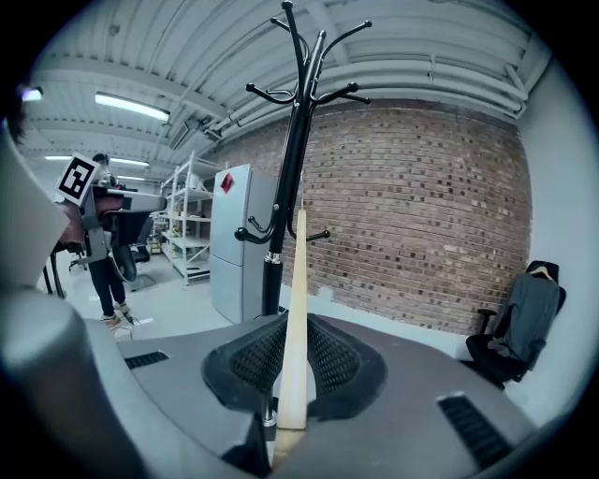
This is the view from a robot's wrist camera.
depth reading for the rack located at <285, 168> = 0.28 m.
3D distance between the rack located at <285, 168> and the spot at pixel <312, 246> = 1.16 m.
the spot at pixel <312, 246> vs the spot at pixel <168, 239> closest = The spot at pixel <312, 246>.
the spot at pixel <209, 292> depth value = 1.66 m.
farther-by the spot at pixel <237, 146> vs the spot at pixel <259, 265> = 0.58 m.
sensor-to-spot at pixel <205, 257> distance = 2.38 m.
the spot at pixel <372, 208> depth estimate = 1.13 m.
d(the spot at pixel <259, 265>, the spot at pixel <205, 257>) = 1.78 m.
